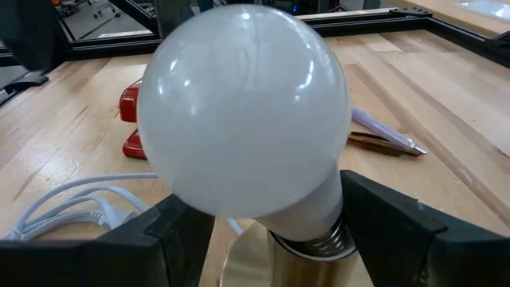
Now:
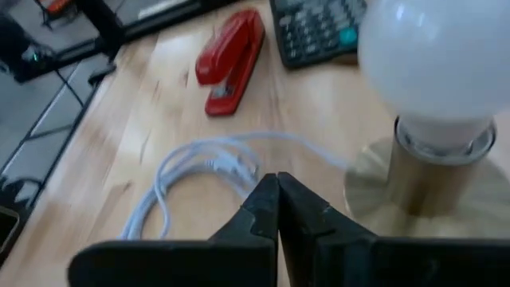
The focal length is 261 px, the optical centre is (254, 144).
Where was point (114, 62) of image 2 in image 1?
[47, 76]
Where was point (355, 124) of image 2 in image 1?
hidden
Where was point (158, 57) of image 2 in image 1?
[99, 81]
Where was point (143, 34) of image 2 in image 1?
[96, 56]
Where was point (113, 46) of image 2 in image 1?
[57, 60]
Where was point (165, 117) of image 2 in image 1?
[75, 146]
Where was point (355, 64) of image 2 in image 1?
hidden
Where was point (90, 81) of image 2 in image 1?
[6, 88]
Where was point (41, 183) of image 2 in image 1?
out of view
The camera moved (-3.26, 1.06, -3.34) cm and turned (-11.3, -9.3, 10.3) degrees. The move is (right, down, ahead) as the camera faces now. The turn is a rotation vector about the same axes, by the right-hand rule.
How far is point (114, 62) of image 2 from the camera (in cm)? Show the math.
Same point in image 1: (47, 76)
Lens distortion: small
Corrected for the turn = (47, 76) rotated by (11.3, 9.3, -10.3) degrees = (87, 62)
Parallax in x = 87 - 114 = -27 px
Pixels from centre = 87 - 254 = -167 px
Depth = (focal length × move right - pixels from centre × move ahead) / parallax = (261 × (-3.26) - (-167) × (-3.34)) / (-27) = (-850.86 - 557.78) / (-27) = -1408.64 / (-27) = 52.2 cm
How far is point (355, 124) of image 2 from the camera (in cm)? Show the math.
Same point in image 1: hidden, so can't triangulate
Estimated depth ≈ 24.0 cm
